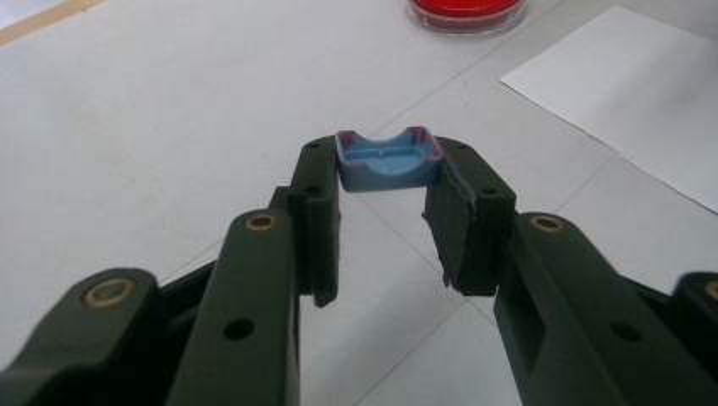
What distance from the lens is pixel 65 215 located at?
0.190 metres

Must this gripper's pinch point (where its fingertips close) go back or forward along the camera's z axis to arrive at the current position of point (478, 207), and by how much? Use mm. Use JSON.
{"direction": "back", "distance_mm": 32}

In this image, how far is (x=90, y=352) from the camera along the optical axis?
0.047 metres

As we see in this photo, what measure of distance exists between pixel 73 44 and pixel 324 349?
31.4 centimetres

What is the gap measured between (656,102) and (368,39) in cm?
16.7

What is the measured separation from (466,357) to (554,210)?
7.5 cm

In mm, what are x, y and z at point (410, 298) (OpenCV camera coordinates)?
(20, 38, 145)

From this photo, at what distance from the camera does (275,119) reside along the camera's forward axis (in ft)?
0.695

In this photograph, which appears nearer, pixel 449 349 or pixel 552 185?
pixel 449 349

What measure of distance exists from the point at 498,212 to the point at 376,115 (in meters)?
0.138

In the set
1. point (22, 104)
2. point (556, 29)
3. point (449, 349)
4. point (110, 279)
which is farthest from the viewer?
point (22, 104)

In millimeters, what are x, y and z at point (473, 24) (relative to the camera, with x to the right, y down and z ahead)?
(72, -112, 230)

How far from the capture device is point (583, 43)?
21.6cm

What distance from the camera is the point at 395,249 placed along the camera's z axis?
158 mm

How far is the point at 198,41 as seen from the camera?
10.53 inches

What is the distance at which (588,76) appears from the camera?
20.0cm

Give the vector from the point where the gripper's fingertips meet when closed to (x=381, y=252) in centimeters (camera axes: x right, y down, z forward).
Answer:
(0.5, 2.6, 5.0)

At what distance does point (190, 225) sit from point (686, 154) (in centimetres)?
23.3

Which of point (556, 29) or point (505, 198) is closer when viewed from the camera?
point (505, 198)

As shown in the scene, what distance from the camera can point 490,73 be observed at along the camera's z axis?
0.212 meters

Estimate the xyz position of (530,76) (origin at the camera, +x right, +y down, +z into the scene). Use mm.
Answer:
(97, -71, 206)

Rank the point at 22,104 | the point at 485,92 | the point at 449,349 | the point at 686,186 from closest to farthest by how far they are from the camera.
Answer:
the point at 449,349, the point at 686,186, the point at 485,92, the point at 22,104

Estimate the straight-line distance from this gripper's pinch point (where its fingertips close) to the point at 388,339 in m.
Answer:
0.063

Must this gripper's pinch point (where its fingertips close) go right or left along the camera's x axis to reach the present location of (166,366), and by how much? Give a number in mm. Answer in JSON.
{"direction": "left", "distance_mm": 36}

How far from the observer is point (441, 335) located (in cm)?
13.6

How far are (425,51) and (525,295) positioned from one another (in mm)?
193

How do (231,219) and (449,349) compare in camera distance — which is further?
(231,219)
